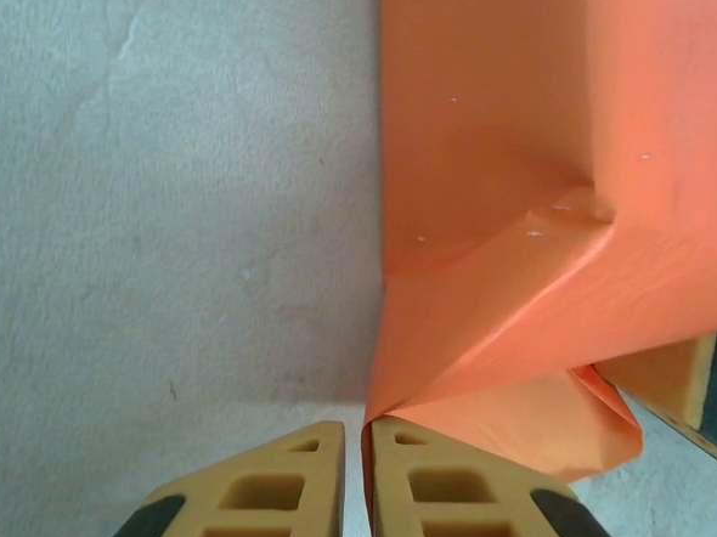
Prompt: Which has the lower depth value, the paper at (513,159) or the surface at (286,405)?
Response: paper at (513,159)

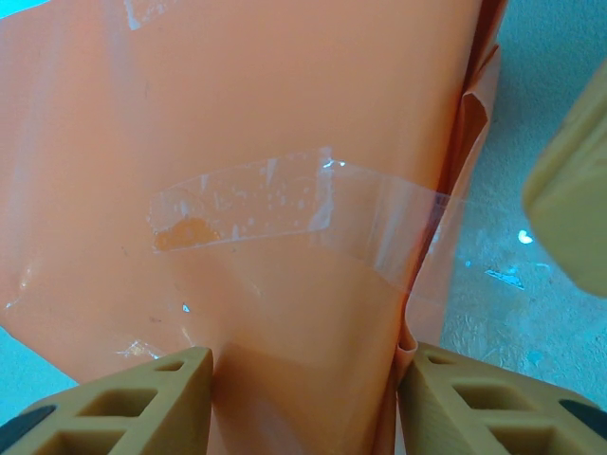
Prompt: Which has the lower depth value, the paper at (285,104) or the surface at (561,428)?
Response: surface at (561,428)

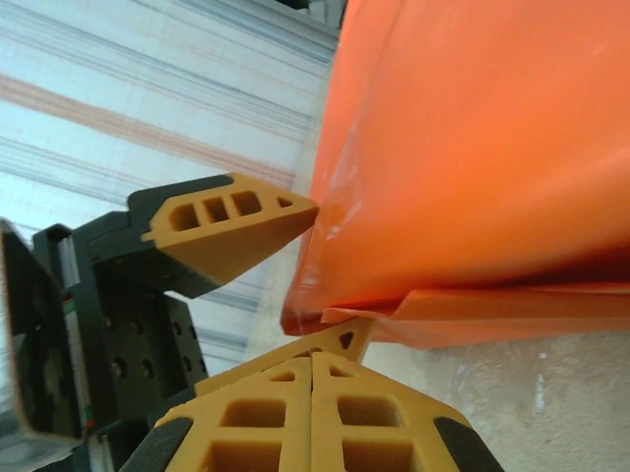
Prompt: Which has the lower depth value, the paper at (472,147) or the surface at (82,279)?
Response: paper at (472,147)

